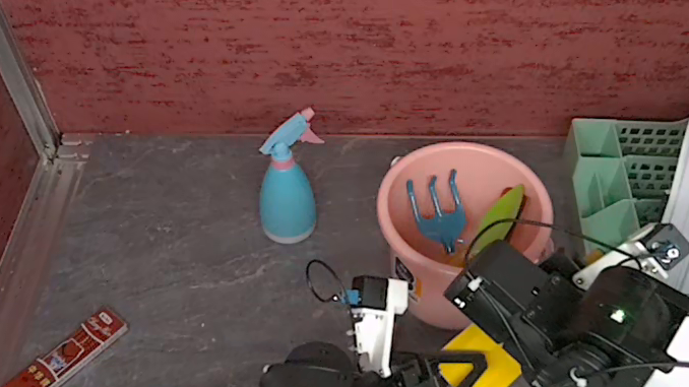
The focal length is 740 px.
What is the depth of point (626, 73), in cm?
116.9
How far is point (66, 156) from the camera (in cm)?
124.8
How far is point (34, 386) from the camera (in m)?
0.931
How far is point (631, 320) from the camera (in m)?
0.487
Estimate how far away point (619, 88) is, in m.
1.191
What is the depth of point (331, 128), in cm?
125.9
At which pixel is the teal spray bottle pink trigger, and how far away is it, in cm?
(289, 201), 106.0 cm
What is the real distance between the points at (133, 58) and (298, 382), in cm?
74.8
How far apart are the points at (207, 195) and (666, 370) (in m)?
0.829
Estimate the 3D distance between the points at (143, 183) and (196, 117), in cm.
14.5
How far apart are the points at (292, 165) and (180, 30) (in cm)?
28.4
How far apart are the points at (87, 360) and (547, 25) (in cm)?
79.9
